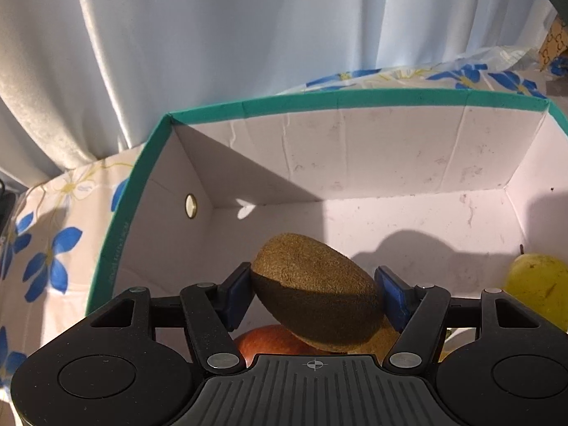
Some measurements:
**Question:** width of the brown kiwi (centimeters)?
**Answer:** 3.9

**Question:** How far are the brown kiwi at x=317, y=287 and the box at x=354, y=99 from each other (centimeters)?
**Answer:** 12.1

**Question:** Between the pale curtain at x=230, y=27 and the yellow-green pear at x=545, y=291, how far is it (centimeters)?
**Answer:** 36.6

